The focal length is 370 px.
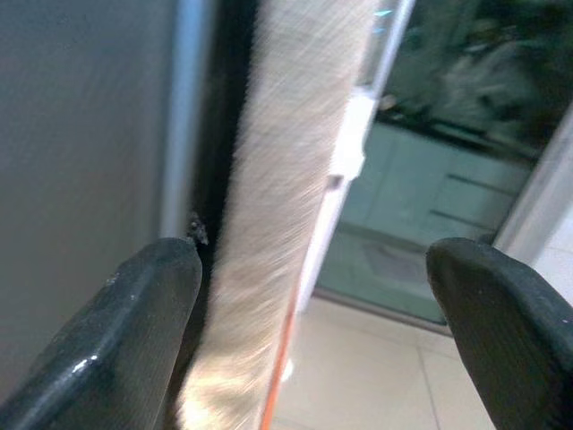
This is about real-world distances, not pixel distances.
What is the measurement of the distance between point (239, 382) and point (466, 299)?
9.0 centimetres

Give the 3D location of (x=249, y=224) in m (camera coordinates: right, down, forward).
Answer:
(-0.015, 0.002, 0.116)

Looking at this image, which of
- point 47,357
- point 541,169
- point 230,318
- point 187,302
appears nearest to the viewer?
point 47,357

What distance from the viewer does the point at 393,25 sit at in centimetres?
85.4

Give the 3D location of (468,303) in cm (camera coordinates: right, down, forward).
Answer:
(3.9, 1.9, 8.0)

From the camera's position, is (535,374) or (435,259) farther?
(435,259)

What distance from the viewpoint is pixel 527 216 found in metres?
1.018

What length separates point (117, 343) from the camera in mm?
57

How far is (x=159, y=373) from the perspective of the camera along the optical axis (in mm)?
71

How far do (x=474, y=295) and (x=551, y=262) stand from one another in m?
1.148

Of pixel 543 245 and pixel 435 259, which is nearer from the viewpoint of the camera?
pixel 435 259

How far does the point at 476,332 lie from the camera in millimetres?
77

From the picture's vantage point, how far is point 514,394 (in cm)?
6.5

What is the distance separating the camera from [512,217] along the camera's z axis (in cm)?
102.9

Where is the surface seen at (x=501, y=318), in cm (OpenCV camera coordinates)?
(3.9, 1.9, 6.8)

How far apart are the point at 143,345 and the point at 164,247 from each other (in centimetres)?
2.5

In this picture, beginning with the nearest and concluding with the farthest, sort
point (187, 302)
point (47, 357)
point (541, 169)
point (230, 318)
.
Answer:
point (47, 357), point (187, 302), point (230, 318), point (541, 169)

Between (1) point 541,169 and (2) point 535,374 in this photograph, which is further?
(1) point 541,169

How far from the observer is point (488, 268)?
0.241ft

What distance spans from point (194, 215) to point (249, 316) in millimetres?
42

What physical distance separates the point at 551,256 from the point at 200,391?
1.142 meters

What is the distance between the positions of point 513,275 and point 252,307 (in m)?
0.082

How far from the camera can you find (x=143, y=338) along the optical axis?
2.51 inches
